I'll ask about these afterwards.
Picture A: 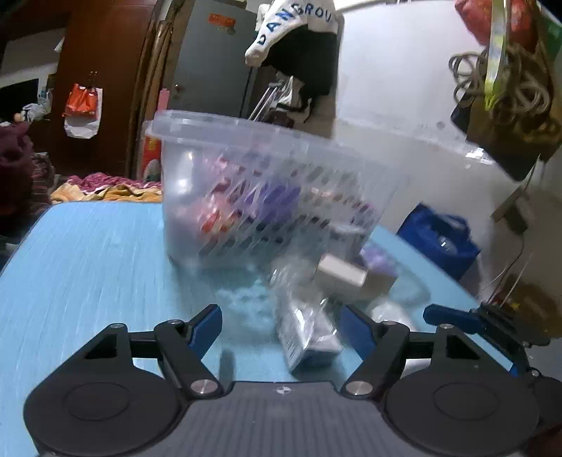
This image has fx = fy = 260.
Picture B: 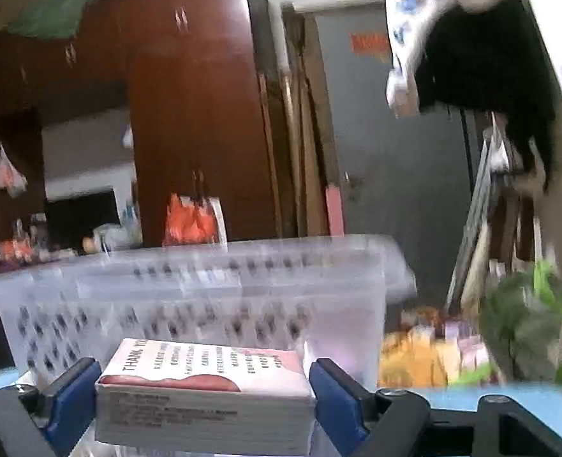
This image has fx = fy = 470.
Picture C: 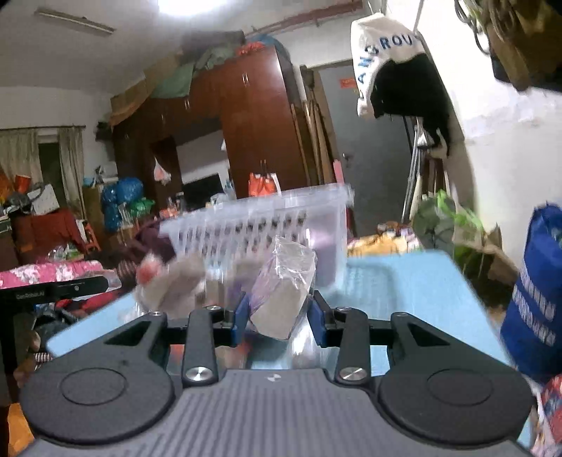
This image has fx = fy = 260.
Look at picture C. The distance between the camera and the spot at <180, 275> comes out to 0.258 meters.
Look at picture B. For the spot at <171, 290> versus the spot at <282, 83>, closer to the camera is the spot at <171, 290>.
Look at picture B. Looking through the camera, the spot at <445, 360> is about 1.030 meters away.
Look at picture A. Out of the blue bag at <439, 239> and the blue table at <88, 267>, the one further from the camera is the blue bag.
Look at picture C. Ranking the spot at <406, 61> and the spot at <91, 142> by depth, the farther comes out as the spot at <91, 142>.
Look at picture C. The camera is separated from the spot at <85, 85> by 2.750 meters.
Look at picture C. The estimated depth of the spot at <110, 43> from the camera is 2.115 meters.
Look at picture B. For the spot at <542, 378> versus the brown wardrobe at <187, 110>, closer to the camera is the spot at <542, 378>.
